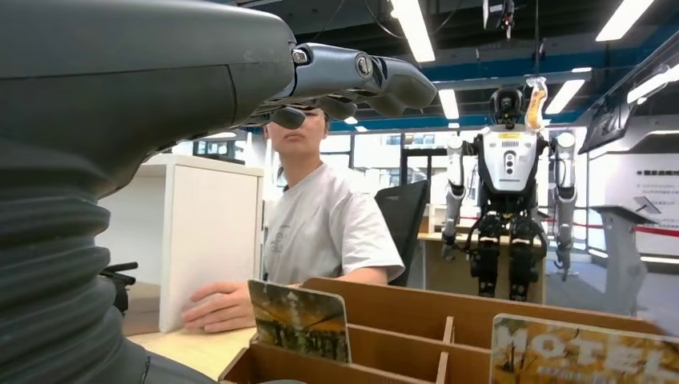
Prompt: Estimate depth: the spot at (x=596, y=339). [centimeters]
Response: 10.8

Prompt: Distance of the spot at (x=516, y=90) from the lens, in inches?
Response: 71.8

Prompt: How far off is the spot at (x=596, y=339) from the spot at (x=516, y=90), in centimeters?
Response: 200.6

